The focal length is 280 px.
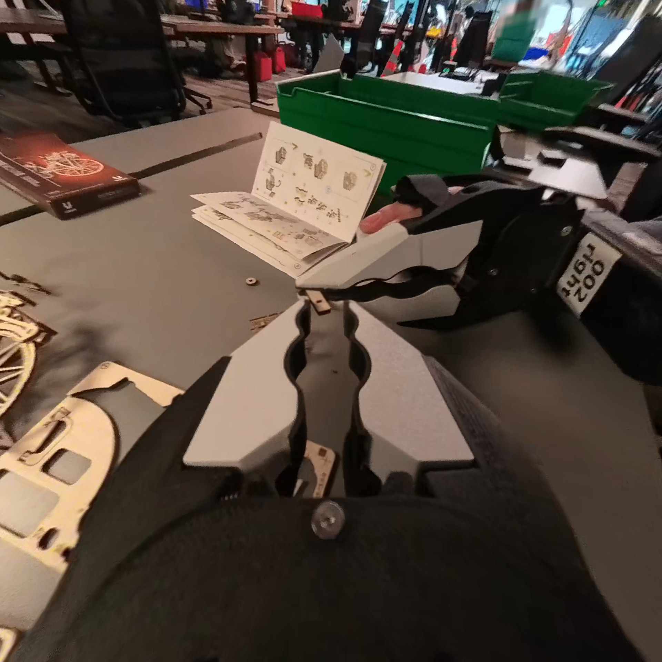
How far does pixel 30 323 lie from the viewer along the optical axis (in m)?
0.163

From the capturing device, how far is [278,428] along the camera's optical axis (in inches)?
2.79

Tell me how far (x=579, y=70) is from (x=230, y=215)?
5.314 meters

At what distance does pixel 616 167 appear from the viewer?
0.672 metres

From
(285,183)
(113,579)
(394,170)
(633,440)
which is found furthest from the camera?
(394,170)

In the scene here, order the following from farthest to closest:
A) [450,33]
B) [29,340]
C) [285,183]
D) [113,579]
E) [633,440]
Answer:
1. [450,33]
2. [285,183]
3. [633,440]
4. [29,340]
5. [113,579]

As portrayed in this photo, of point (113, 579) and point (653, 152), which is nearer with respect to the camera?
point (113, 579)

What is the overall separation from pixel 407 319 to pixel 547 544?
0.135 metres

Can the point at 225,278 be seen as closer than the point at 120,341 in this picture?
No

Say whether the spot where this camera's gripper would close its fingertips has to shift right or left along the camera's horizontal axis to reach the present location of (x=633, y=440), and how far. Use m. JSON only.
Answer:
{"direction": "right", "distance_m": 0.204}

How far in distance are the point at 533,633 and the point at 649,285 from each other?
14.3cm

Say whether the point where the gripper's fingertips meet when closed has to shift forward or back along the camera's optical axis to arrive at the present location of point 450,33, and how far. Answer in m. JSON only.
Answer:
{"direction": "forward", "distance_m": 4.311}

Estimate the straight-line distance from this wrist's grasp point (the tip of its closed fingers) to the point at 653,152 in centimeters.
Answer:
95.0

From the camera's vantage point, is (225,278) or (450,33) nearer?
(225,278)

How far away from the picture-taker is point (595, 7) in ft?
11.077

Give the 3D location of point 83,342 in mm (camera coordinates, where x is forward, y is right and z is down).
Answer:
(199, -178, 9)

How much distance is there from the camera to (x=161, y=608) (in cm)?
4.0

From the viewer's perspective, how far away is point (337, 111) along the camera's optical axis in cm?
35.4

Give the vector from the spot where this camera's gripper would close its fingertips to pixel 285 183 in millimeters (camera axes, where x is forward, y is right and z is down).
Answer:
(188, -56, -166)

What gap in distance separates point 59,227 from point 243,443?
0.364m

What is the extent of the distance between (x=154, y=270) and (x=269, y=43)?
664.9cm

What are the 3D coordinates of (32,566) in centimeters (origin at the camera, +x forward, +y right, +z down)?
(12.1, -13.0, 10.3)

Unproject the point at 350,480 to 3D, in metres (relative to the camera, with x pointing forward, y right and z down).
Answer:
(0.157, 0.011, 0.084)

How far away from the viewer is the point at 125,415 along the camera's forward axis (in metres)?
0.169

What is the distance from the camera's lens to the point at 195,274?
0.848 feet

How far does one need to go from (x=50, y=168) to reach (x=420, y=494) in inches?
19.40

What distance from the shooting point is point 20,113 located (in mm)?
2431
